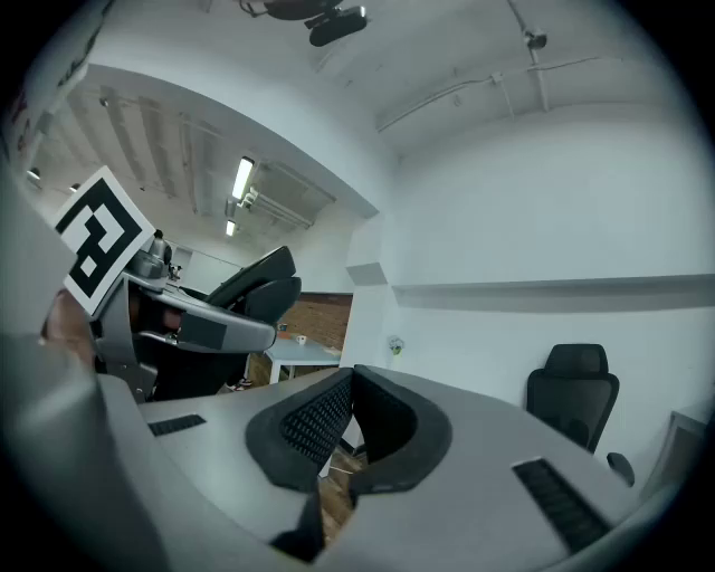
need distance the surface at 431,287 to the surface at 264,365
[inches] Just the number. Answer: 105.5
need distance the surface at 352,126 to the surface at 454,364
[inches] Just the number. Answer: 87.3
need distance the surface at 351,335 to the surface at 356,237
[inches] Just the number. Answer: 36.5
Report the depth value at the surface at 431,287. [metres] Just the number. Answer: 1.201
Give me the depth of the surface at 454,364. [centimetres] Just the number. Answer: 98.6
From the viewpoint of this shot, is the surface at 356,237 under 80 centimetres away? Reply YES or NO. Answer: NO.
